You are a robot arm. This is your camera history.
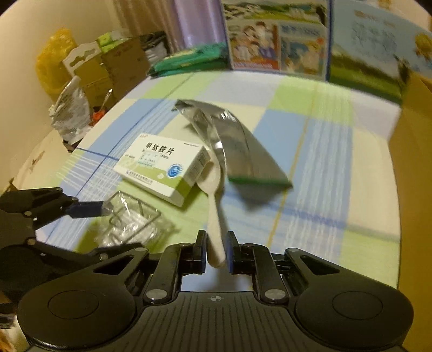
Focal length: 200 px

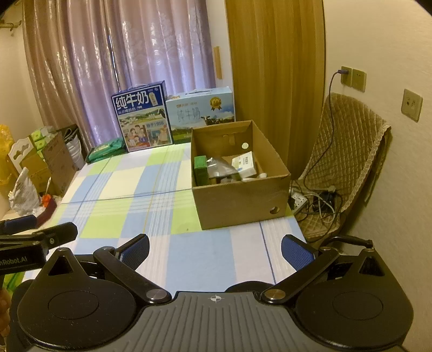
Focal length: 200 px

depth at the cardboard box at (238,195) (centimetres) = 42.6
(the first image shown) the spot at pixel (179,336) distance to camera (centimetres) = 3.8
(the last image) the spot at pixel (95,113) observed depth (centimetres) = 156.7
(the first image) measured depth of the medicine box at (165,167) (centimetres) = 22.6
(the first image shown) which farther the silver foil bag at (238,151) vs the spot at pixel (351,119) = spot at pixel (351,119)
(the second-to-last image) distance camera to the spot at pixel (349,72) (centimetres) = 29.2
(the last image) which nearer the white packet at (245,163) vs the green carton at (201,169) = green carton
